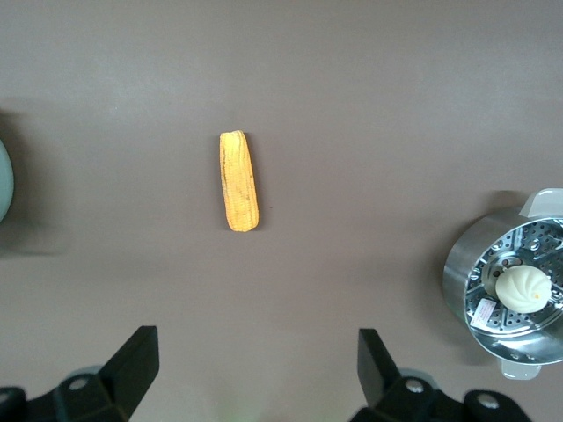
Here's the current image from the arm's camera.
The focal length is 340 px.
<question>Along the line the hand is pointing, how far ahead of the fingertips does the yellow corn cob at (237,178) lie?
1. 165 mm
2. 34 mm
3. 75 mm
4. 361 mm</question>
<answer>4</answer>
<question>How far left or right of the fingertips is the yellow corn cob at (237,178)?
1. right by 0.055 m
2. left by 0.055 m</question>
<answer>2</answer>
